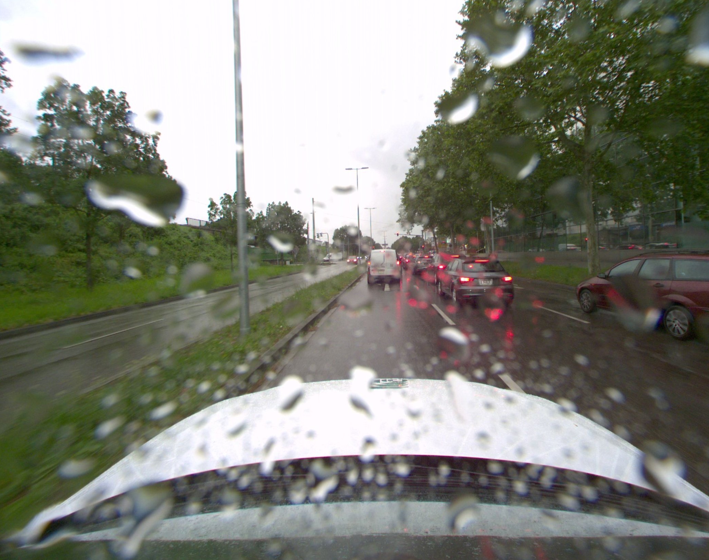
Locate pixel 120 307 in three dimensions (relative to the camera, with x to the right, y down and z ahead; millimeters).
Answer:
(-8551, 954, 12924)

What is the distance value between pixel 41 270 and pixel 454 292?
21.6 metres

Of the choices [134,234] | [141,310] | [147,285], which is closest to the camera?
[141,310]

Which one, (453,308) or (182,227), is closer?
(453,308)

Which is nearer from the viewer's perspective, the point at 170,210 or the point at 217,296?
the point at 170,210

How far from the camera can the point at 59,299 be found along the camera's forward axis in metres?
14.3

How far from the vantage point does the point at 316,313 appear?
811 centimetres

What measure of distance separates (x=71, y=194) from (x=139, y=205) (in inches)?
135

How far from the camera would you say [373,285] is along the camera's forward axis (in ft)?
56.0

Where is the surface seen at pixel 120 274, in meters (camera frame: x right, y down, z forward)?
(-13.93, -0.44, 20.88)

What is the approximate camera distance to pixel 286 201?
1730 inches

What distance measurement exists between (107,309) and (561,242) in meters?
58.2

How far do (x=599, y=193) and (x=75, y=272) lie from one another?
97.3ft

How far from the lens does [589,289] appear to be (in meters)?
7.92

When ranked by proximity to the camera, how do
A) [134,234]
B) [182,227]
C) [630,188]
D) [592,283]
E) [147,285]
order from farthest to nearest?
[182,227] → [134,234] → [147,285] → [630,188] → [592,283]

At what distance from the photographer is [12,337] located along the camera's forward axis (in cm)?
926

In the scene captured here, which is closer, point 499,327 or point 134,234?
point 499,327

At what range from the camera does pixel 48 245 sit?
842 inches

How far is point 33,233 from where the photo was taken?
2224cm

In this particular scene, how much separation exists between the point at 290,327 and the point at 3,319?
893 cm

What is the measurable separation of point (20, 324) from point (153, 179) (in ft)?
32.9

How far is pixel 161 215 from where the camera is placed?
55.6 ft

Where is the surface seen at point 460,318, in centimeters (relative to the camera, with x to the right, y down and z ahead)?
(250, 89, 771)
